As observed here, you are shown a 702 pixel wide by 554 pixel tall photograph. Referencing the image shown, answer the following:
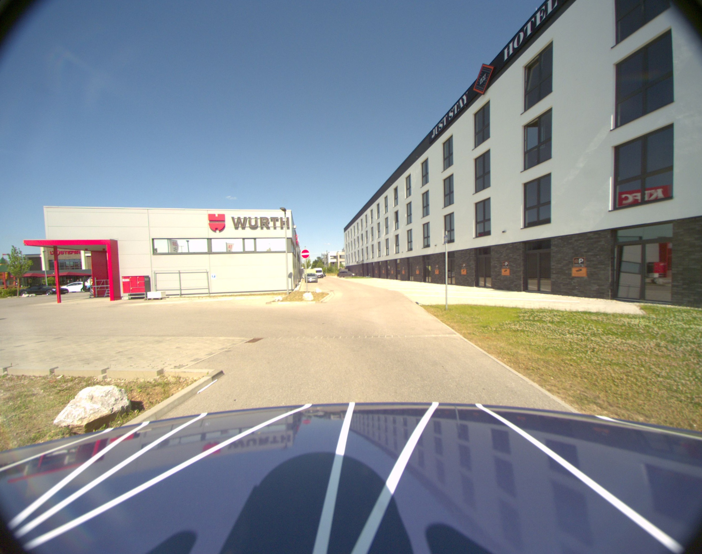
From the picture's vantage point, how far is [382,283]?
93.4 feet

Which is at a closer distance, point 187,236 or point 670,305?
point 670,305

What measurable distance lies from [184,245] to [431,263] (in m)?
21.3

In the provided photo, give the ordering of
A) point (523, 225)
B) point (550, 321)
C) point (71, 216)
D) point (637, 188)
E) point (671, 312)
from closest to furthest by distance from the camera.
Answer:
point (550, 321) < point (671, 312) < point (637, 188) < point (523, 225) < point (71, 216)

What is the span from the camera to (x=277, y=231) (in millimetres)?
19757

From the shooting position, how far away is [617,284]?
9.92 m

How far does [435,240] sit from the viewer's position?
23247 mm

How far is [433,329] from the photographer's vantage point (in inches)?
278

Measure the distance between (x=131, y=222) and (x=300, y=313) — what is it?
16.6 meters

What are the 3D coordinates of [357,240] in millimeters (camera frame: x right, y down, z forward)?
(1200, -9384, 58256)

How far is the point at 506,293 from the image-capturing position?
47.3 feet

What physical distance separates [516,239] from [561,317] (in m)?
8.12

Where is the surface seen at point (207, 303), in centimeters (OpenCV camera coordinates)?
(-866, 145, 1476)

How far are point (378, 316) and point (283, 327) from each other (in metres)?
3.48

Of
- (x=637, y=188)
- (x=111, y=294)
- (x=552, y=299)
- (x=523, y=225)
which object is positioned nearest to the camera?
(x=637, y=188)

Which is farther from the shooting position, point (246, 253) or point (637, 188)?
point (246, 253)

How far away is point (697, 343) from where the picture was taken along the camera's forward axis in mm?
4759

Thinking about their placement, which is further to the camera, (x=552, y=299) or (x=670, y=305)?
(x=552, y=299)

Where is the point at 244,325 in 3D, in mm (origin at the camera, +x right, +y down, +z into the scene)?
(-3940, 1659, 8964)

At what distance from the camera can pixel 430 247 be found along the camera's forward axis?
24186 millimetres

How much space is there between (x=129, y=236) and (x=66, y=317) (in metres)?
8.01

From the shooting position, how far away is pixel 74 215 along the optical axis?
56.6 feet

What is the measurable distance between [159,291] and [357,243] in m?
43.9
